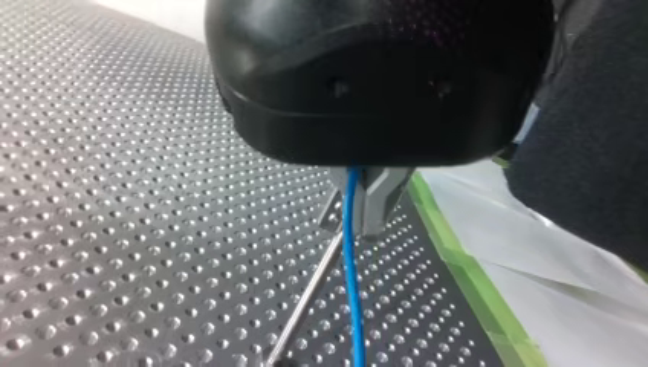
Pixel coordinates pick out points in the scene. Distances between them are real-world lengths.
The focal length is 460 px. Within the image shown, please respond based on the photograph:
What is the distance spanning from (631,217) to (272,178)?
0.59 m

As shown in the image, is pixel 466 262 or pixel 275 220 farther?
pixel 466 262

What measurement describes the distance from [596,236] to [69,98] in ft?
2.56

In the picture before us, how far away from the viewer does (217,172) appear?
0.44 m

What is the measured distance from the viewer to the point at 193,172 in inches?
16.70

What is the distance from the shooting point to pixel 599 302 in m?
0.57

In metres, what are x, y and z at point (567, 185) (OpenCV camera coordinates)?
(0.408, -0.021, 0.798)

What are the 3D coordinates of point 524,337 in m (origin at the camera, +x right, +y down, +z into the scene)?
(0.174, 0.124, 0.415)

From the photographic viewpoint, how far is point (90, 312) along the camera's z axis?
0.840 feet

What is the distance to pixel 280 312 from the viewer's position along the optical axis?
31.4cm

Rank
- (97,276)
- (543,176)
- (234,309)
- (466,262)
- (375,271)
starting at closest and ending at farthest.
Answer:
(97,276) < (234,309) < (375,271) < (466,262) < (543,176)

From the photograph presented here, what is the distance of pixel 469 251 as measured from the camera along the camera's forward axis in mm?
519

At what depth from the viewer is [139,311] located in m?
0.27

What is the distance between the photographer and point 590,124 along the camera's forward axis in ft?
2.53

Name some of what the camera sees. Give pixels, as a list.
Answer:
- blue cable (352, 291)

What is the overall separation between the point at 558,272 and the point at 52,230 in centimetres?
55.0

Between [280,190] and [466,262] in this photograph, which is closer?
[280,190]

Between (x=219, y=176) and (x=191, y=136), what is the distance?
0.243 feet
